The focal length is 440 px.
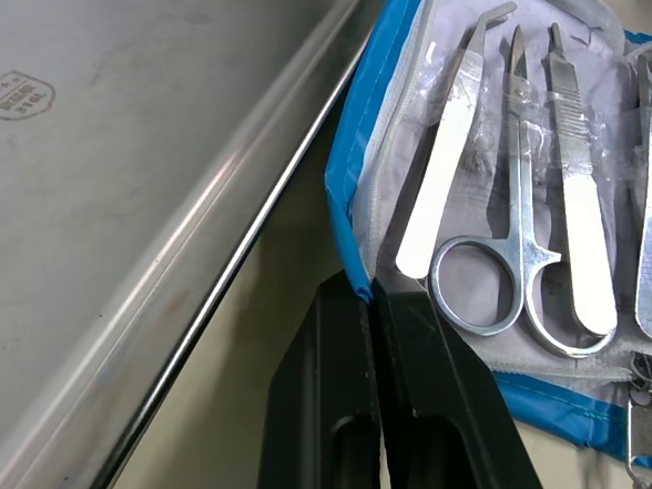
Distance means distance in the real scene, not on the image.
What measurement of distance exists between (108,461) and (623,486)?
109mm

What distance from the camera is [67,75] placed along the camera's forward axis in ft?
0.475

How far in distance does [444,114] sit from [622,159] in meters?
0.057

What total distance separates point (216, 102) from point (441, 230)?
0.084 m

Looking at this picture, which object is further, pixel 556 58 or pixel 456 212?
pixel 556 58

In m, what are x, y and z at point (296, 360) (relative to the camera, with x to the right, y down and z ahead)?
(-0.004, 0.017, 0.066)

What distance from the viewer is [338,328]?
6.9 cm

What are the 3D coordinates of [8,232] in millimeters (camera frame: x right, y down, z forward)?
(-82, -3, 111)

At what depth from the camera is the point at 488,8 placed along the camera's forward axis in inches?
5.95

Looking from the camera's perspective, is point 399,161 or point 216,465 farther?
point 399,161

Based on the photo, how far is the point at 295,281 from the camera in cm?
10.9

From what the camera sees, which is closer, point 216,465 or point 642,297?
point 216,465

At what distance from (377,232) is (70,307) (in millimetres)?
73

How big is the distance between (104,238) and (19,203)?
0.028m

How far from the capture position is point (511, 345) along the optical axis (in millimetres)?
102

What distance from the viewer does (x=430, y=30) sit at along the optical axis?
0.133 metres

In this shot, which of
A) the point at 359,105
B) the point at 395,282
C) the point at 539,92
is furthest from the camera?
the point at 539,92

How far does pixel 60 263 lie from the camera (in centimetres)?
10.7

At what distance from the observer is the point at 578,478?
9.8cm

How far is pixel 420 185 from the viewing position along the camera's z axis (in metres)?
0.110

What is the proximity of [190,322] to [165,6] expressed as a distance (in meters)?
0.137

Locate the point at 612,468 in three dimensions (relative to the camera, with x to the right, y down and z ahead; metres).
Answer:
(0.064, 0.050, 0.099)

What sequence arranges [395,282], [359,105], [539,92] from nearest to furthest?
[395,282] < [359,105] < [539,92]
